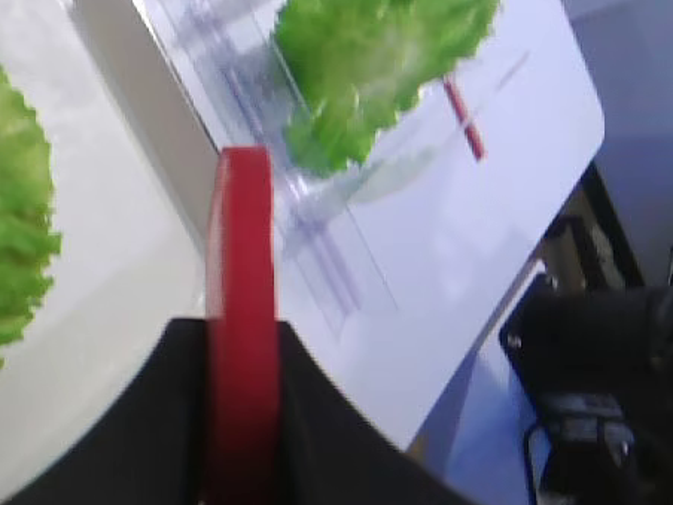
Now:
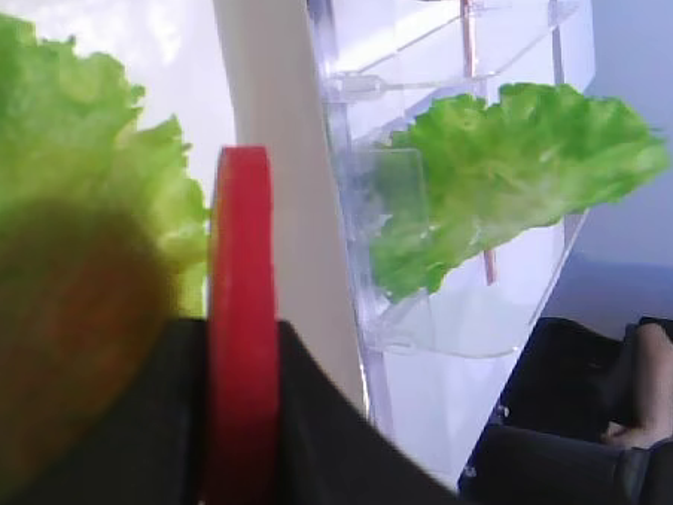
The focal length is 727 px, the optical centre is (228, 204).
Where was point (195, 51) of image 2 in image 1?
[34, 8]
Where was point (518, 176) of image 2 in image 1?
[367, 36]
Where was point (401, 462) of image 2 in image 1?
on the gripper
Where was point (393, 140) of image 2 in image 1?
[273, 39]
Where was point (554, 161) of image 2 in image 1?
[389, 13]
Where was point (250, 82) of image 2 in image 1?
[91, 20]
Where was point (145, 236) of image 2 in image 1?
out of view
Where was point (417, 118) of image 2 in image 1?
[280, 14]
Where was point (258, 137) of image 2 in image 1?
[112, 60]
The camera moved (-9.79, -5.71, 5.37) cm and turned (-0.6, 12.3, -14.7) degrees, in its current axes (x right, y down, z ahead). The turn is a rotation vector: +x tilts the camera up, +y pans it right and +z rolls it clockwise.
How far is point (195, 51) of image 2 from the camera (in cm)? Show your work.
In image 1: (34, 8)
Lens distortion: small
With the camera's turn undone = (34, 8) rotated by (0.6, -12.3, 14.7) degrees = (-81, -83)
Disparity in x = -81 − 195 = -276 px
Pixels from centre = -81 − 228 = -309 px
Depth = (focal length × move right − pixels from centre × move ahead) / disparity = (727 × (-9.79) − (-309) × 5.37) / (-276) = (-7117.33 − (-1659.33)) / (-276) = -5458 / (-276) = 19.8 cm
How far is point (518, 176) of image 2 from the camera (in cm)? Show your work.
In image 1: (367, 36)
Lens distortion: small
With the camera's turn undone = (367, 36) rotated by (0.6, -12.3, 14.7) degrees = (249, 52)
Disparity in x = 249 − 518 = -269 px
Pixels from centre = 249 − 228 = 21 px
Depth = (focal length × move right − pixels from centre × move ahead) / disparity = (727 × (-9.79) − 21 × 5.37) / (-269) = (-7117.33 − 112.77) / (-269) = -7230.1 / (-269) = 26.9 cm
